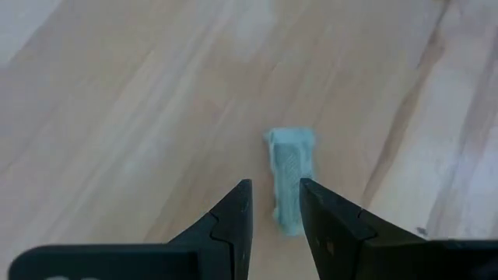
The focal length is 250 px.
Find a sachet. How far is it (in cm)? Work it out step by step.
Pixel: (292, 166)
Endpoints: (289, 127), (289, 235)
Span in pixels = 235 − 127 = 108 px
Real span ≈ 5.5 cm
Depth = focal length × real span ÷ span in pixels = 250 × 5.5 ÷ 108 = 12.7 cm
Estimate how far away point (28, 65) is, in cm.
11.4
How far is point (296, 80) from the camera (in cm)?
14.3
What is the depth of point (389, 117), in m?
0.154
